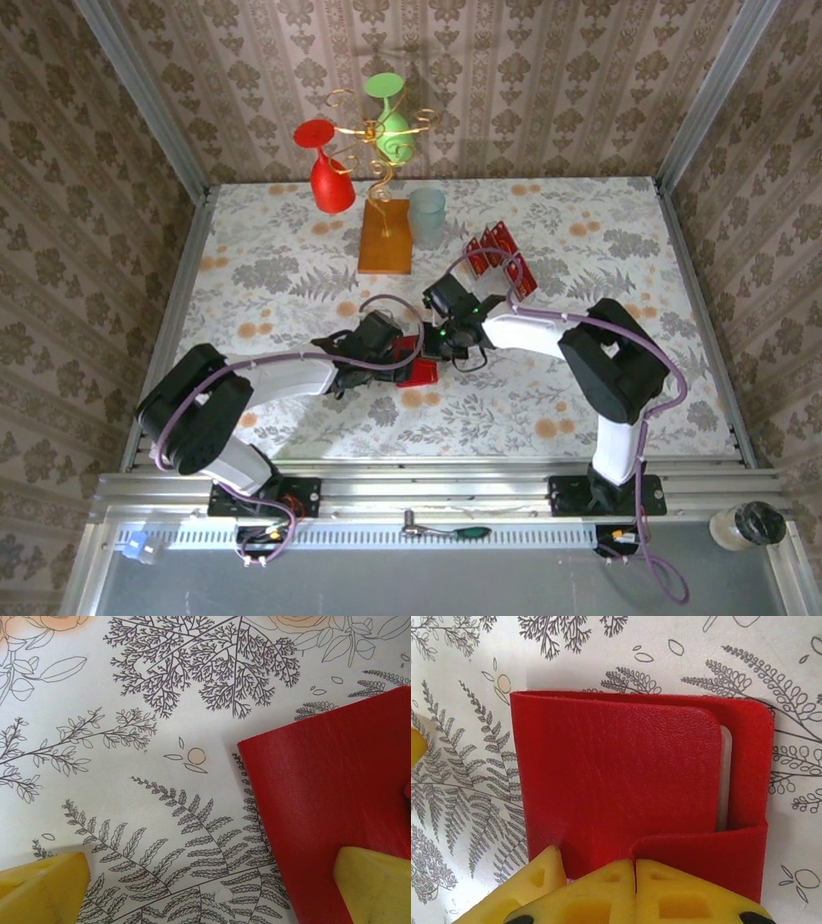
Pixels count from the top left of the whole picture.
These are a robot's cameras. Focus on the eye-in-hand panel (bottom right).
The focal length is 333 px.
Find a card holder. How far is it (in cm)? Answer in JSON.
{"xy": [612, 768], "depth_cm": 9.4}
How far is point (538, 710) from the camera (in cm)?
10.4
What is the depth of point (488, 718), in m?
0.138
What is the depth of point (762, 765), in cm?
8.2
